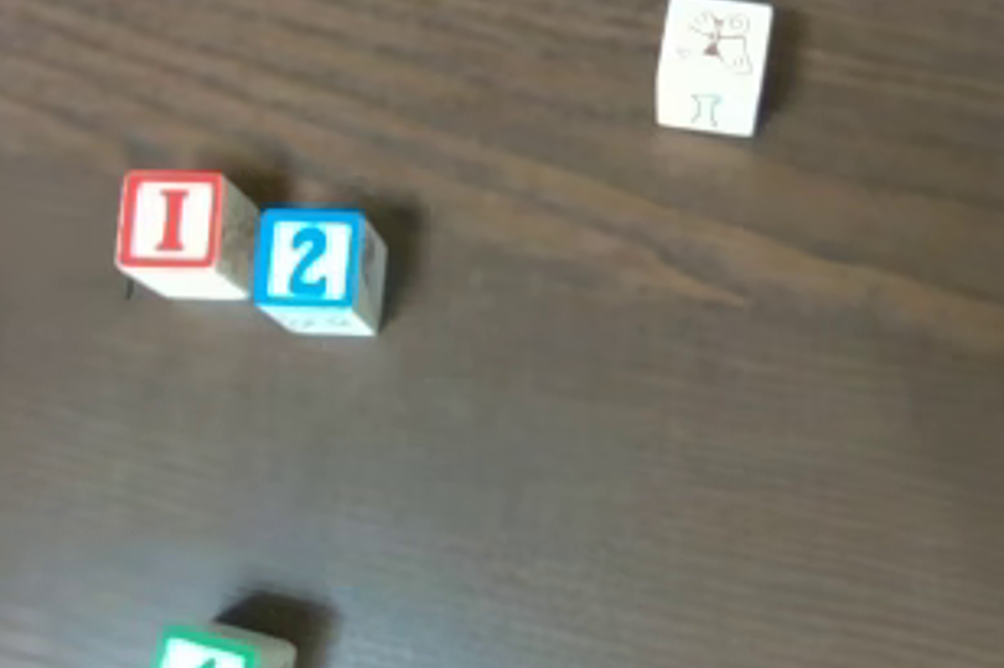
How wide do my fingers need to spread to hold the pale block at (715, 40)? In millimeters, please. Roughly 30 millimeters.
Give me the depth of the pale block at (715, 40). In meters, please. Roughly 0.306 meters.
